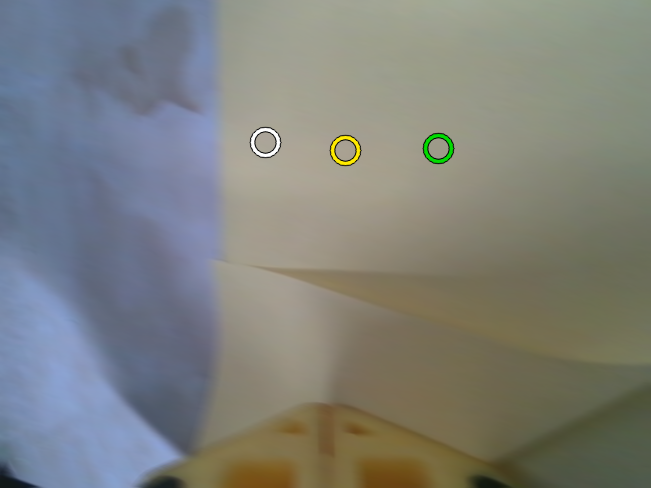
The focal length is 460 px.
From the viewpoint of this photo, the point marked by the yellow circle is 8.4 centimetres away.
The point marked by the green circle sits 7.2 centimetres from the camera.
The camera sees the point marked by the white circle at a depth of 9.9 centimetres.
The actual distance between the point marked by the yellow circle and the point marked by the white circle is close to 2.3 centimetres.
